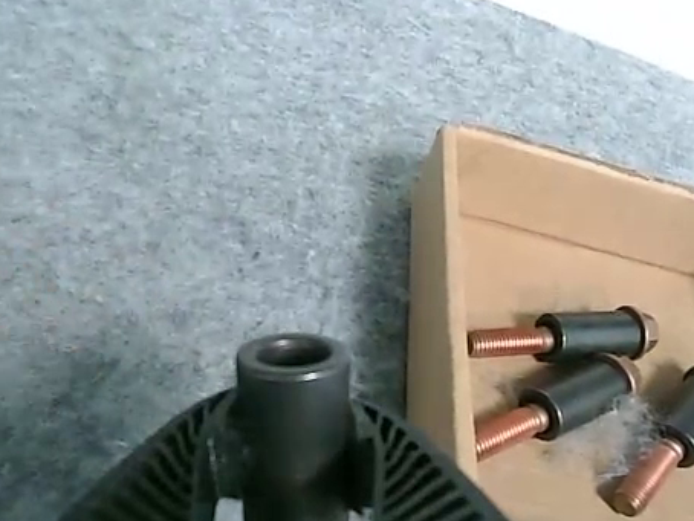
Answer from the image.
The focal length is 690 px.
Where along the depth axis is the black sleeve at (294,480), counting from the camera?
approx. 11 cm

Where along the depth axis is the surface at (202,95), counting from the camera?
approx. 29 cm

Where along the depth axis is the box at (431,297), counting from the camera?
approx. 22 cm

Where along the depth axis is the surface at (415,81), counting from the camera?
approx. 34 cm

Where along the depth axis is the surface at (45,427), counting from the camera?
approx. 18 cm

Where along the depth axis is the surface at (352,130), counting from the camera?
approx. 30 cm

